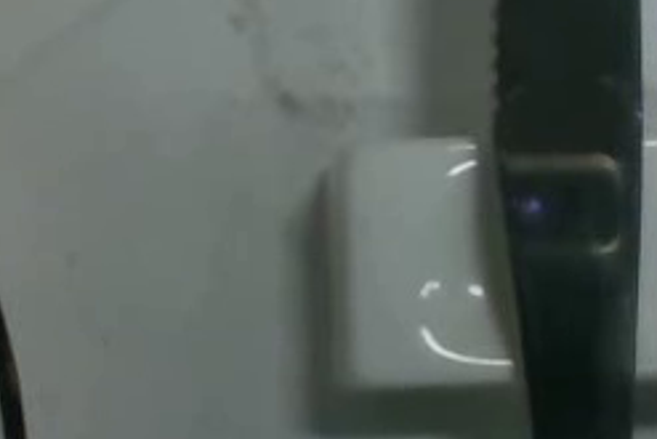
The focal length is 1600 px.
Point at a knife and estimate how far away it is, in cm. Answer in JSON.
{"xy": [567, 75], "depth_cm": 17.6}
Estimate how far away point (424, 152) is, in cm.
18.3
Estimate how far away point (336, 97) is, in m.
0.200
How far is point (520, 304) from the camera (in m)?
0.178
